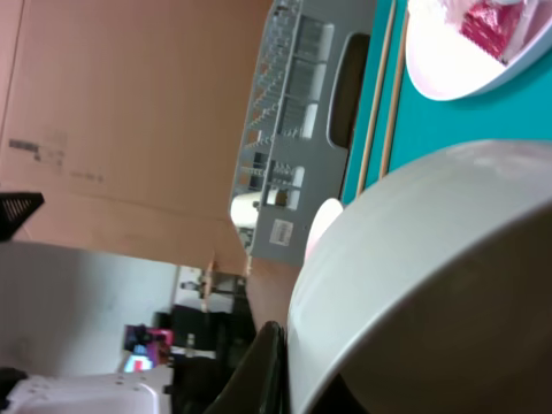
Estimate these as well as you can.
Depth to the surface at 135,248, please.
40.1 inches
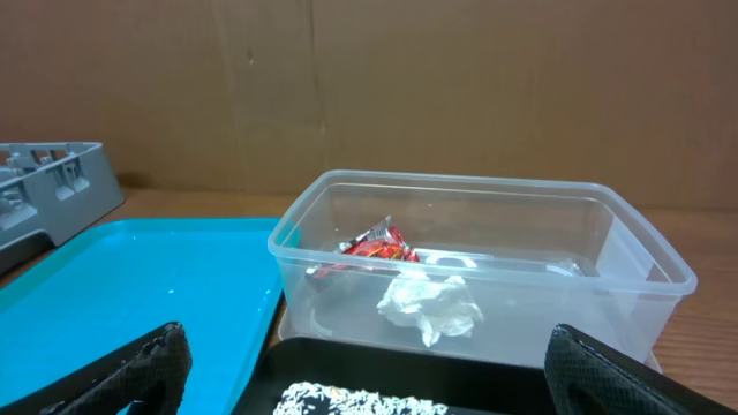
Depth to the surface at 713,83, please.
19.3 inches
